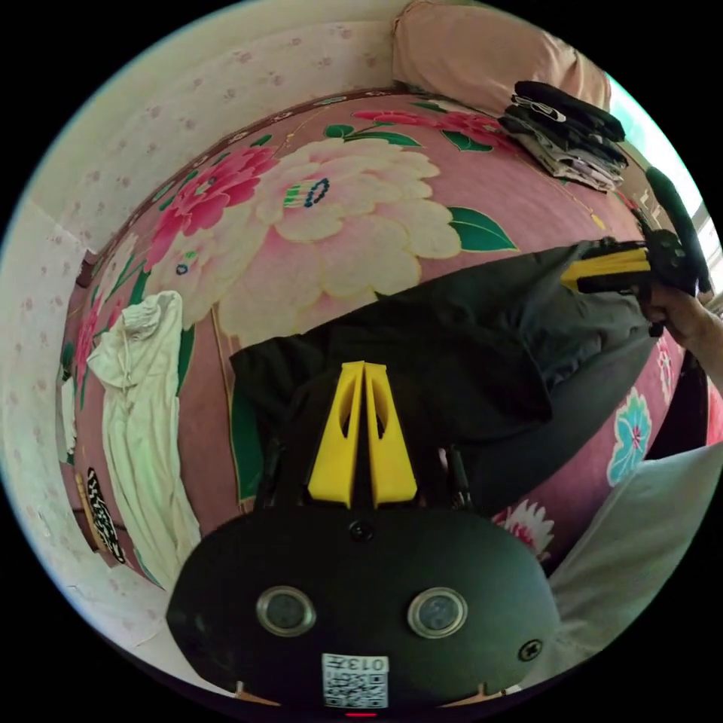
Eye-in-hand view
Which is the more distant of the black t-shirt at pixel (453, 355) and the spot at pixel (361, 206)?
the spot at pixel (361, 206)
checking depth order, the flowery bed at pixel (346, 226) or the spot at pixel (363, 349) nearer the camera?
the spot at pixel (363, 349)
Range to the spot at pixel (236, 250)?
about 0.302 m
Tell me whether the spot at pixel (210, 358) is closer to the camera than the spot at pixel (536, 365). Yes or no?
no
